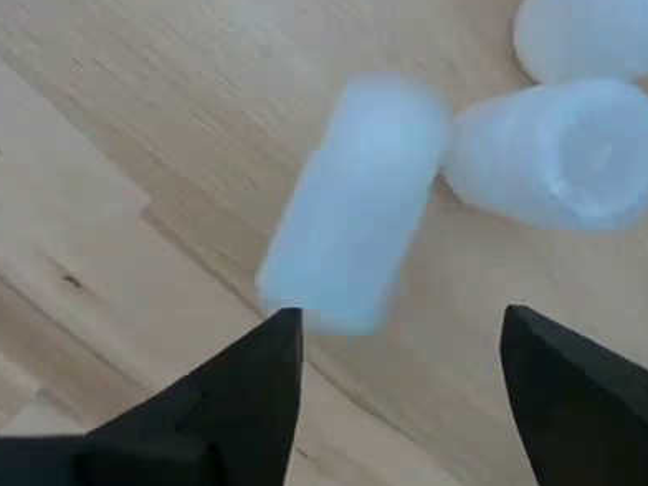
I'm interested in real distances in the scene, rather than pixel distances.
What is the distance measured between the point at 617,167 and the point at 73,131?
27.2cm

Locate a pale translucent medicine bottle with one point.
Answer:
[351,202]

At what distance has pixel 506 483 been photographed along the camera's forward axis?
0.35 meters

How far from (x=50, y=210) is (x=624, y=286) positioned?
28.1cm

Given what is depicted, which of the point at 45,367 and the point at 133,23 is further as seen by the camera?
the point at 45,367

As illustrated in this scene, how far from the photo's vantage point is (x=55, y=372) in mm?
315

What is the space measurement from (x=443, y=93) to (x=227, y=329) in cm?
20.8

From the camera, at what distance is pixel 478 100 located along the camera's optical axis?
158mm

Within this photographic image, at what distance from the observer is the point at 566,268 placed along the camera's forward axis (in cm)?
17.0

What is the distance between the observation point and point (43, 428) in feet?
1.05

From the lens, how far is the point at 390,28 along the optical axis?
6.01 inches

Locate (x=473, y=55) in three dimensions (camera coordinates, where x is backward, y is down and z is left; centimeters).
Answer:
(-15.6, -5.6, -4.4)

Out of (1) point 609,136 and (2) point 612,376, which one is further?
(1) point 609,136

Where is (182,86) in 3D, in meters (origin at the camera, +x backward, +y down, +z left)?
(-0.292, -0.084, 0.076)

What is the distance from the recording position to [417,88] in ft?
0.51

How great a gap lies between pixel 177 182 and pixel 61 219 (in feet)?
0.21

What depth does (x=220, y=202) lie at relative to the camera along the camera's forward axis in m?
0.30

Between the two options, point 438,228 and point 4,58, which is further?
point 4,58
